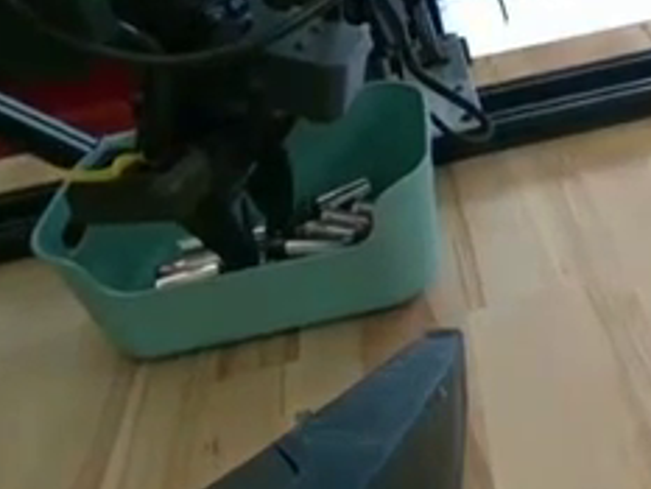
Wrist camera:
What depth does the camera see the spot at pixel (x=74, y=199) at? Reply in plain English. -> From where the picture was taken, the spot at pixel (x=74, y=199) is about 16.5 inches away.
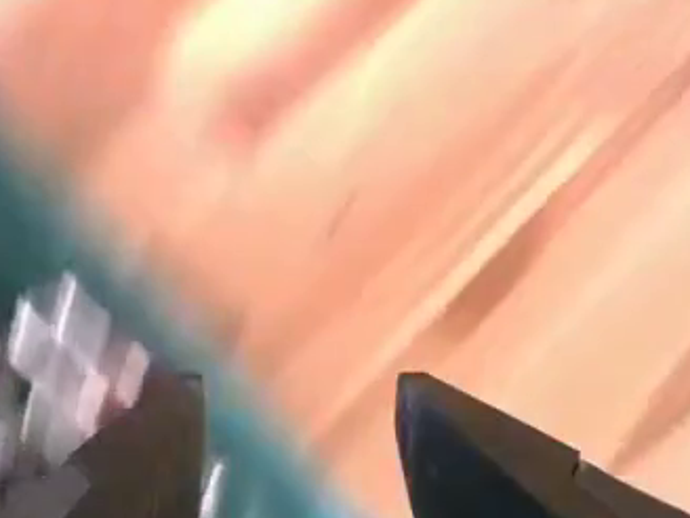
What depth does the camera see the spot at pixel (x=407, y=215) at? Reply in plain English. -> From where the picture was taken, the spot at pixel (x=407, y=215) is about 9.5 inches away.
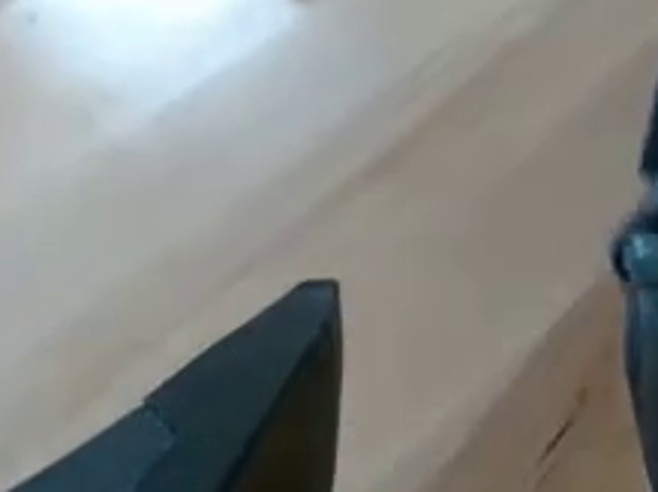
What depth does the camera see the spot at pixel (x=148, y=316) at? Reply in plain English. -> From where the picture was taken, the spot at pixel (x=148, y=316) is about 10.1 inches away.
